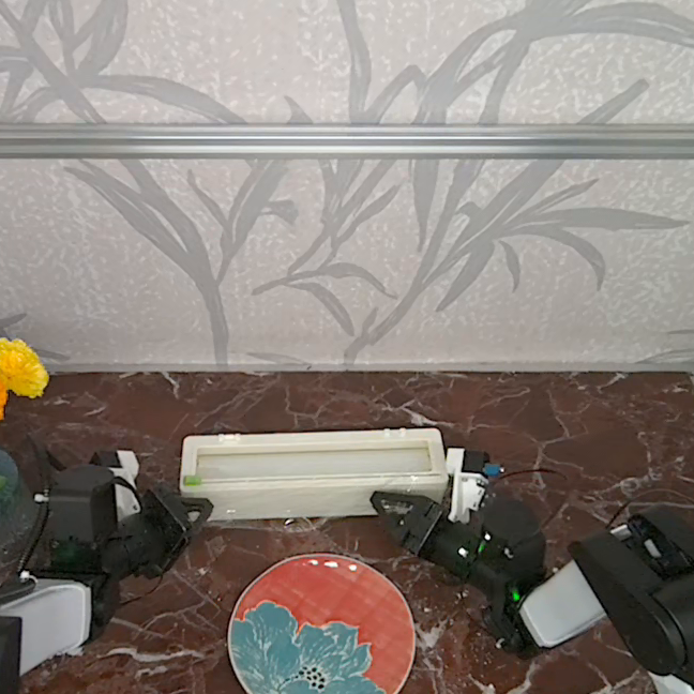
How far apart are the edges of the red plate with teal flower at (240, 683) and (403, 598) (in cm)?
21.7
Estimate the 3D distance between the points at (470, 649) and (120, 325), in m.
0.697
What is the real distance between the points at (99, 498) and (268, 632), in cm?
29.5
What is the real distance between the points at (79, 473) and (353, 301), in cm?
55.1
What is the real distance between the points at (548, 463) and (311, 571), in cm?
38.6
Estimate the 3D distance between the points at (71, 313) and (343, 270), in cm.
41.5
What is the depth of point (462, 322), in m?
1.215
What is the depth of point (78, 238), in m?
1.084
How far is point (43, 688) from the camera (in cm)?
90.9
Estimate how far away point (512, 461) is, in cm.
112.9
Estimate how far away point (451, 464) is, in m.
0.953
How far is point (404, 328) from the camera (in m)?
1.219
